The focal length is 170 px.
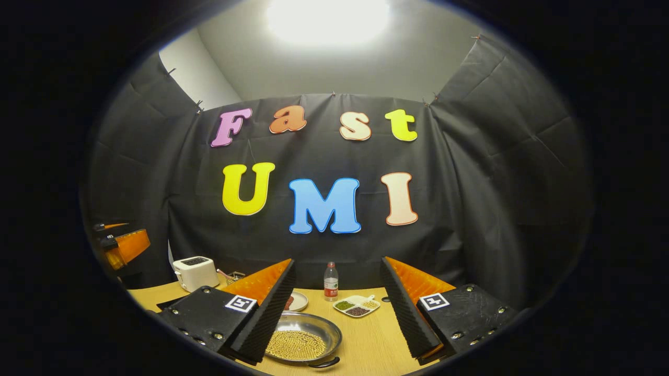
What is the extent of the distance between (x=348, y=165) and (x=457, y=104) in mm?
835

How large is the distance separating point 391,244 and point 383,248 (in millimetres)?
45

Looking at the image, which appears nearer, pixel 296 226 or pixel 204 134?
pixel 296 226

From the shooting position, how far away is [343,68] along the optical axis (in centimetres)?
185.2

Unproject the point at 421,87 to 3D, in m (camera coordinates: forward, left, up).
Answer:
(1.890, -1.358, 1.867)

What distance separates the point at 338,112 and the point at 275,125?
40.9 centimetres

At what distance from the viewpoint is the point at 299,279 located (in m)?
0.722

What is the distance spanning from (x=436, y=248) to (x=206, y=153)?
5.000ft

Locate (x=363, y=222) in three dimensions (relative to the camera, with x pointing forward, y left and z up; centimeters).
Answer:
(78.8, -13.6, -16.6)

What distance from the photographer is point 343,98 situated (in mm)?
987

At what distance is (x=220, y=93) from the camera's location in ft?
6.438

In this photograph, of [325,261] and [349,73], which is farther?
[349,73]

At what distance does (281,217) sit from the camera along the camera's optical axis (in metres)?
0.788

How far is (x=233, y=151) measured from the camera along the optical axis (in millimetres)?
868

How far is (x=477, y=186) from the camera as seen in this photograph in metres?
0.609

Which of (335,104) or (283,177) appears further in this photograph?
(335,104)

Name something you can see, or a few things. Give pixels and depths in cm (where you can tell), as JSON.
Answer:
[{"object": "divided dish", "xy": [356, 305], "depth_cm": 51.6}, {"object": "pot", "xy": [303, 339]}, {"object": "toaster", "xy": [195, 271]}, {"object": "table", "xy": [376, 334]}, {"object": "dark handle", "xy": [324, 364]}, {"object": "bottle", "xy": [330, 282], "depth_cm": 60.4}]

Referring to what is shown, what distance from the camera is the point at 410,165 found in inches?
33.45
